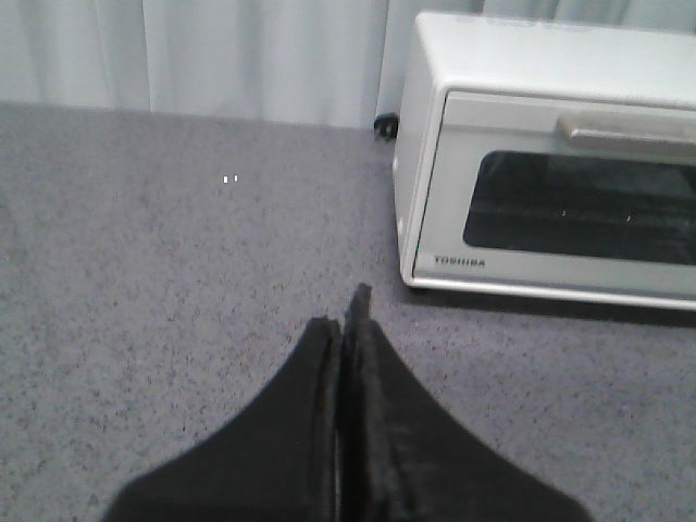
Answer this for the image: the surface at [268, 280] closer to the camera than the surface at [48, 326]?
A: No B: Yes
A
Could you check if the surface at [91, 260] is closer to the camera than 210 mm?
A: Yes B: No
B
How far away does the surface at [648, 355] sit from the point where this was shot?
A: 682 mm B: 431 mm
B
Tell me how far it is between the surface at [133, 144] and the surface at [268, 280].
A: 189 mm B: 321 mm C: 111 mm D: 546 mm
B
